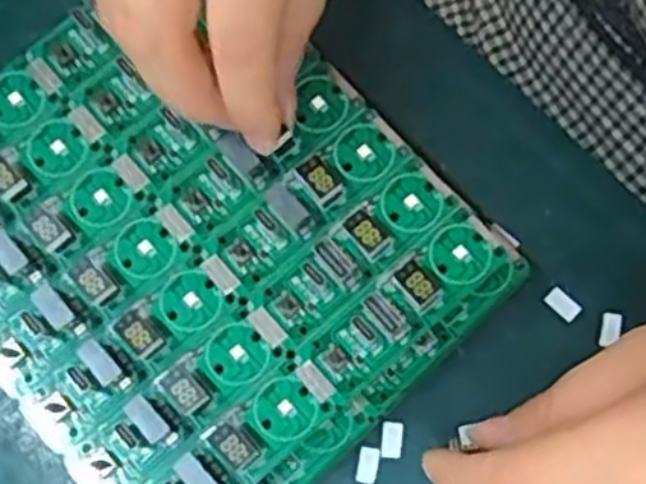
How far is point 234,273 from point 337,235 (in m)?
0.033

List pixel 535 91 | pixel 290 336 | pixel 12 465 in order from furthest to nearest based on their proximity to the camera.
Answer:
1. pixel 535 91
2. pixel 12 465
3. pixel 290 336

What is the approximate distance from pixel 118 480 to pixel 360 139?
0.406ft

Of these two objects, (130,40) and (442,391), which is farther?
(442,391)

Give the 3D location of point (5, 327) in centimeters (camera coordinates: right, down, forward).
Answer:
(-9.3, 2.6, 27.3)

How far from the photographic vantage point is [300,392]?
0.854 feet

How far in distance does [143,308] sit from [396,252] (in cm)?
7.7

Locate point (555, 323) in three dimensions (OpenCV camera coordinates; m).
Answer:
(0.076, 0.027, 0.286)

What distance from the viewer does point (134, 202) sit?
0.921 ft

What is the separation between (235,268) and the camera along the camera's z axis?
272 mm

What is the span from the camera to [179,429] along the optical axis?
260 mm

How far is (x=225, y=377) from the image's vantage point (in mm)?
263

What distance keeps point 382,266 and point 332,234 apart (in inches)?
0.71

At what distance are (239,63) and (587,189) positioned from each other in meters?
0.128

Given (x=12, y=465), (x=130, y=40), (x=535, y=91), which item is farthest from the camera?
(x=535, y=91)

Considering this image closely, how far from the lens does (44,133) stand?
289mm

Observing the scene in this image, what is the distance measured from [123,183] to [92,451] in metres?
0.081

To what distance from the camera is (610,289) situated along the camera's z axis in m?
0.286

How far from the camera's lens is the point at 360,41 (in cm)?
31.6

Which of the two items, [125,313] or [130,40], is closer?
[130,40]

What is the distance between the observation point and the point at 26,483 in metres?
0.289

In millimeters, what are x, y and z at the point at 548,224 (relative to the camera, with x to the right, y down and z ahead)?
(75, -6, 295)

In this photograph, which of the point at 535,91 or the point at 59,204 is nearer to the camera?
the point at 59,204
